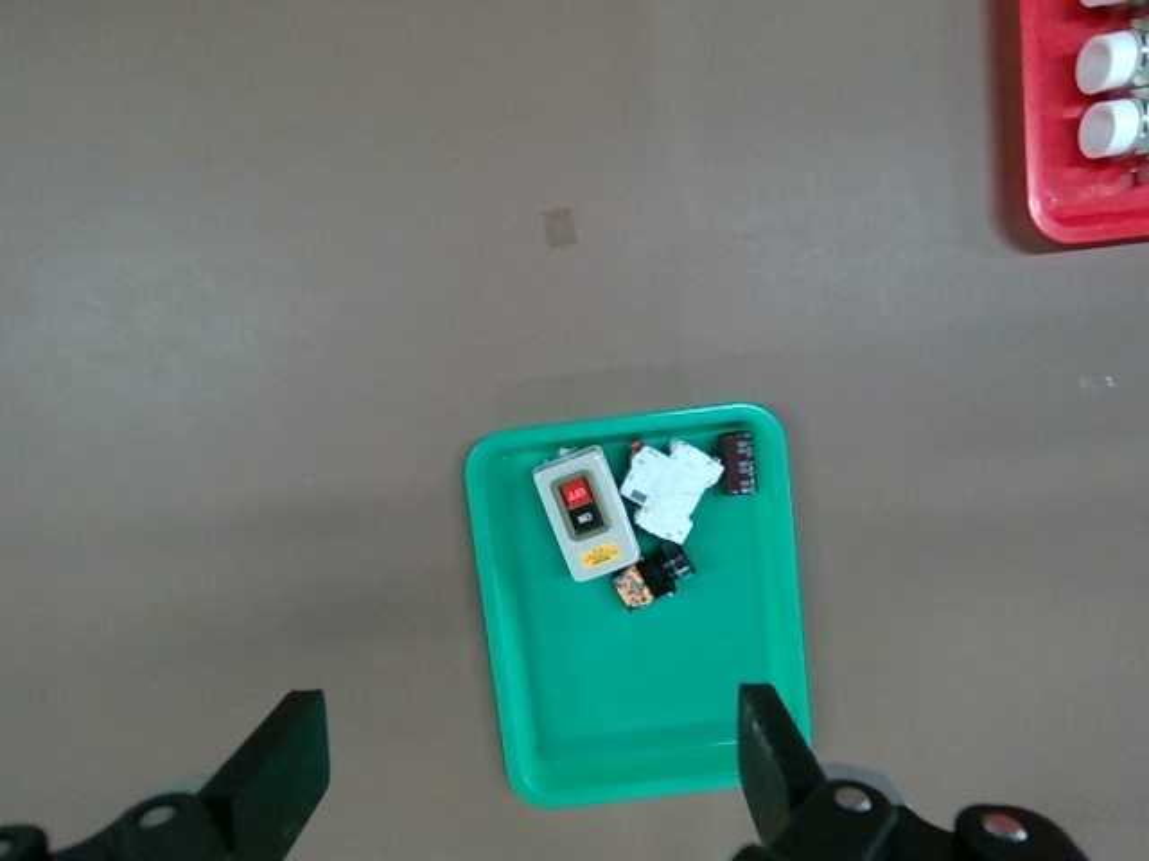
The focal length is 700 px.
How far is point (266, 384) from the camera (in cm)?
58.7
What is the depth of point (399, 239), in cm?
57.3
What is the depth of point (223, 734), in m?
0.62
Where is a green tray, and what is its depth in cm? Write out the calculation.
Pixel: (539, 718)
Opposite edges: (620, 417), (664, 795)
Size in the image = sqrt((664 - 620)**2 + (795 - 417)**2) = 381 px
Actual size ~ 33.0 cm
Distance from the camera = focal length * actual size / size in the image = 700 * 33.0 / 381 = 60.6 cm
